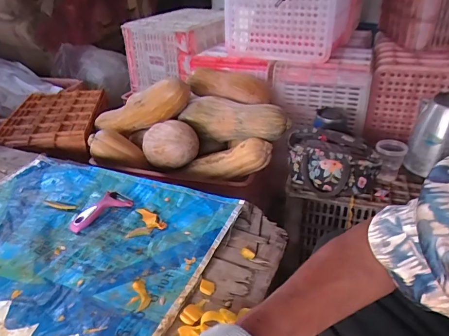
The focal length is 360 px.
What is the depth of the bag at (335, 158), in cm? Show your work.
Opposite edges: (288, 162), (381, 162)
Actual size ≈ 23.4 cm
Size in pixels = 381 - 288 = 93 px
Distance from the camera = focal length * actual size / size in pixels = 360 * 23.4 / 93 = 90.6 cm
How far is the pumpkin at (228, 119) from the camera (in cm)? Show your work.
Opposite edges: (179, 114), (288, 129)
Actual size ≈ 30.8 cm
Size in pixels = sqrt((288 - 179)^2 + (129 - 114)^2) = 110 px
Distance from the camera = focal length * actual size / size in pixels = 360 * 30.8 / 110 = 100.8 cm
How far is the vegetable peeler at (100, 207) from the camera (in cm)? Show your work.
Opposite edges: (69, 229), (130, 199)
Actual size ≈ 13.4 cm
Size in pixels = sqrt((130 - 69)^2 + (229 - 199)^2) = 68 px
Distance from the camera = focal length * actual size / size in pixels = 360 * 13.4 / 68 = 70.9 cm
